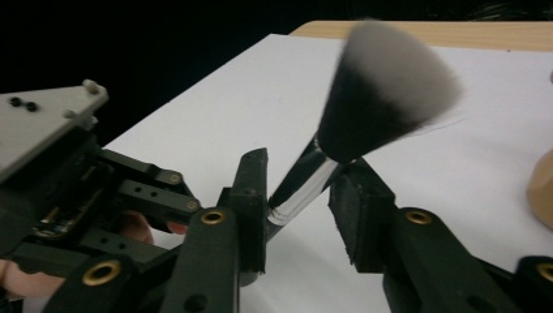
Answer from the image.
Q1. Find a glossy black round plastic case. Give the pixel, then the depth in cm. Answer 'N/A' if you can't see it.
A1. N/A

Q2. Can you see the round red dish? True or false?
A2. False.

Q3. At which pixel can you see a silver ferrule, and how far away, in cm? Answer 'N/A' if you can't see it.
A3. (303, 188), 9 centimetres

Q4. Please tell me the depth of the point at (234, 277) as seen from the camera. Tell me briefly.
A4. 5 centimetres or so.

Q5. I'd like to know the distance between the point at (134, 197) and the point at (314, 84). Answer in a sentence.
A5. It comes to 27 centimetres.

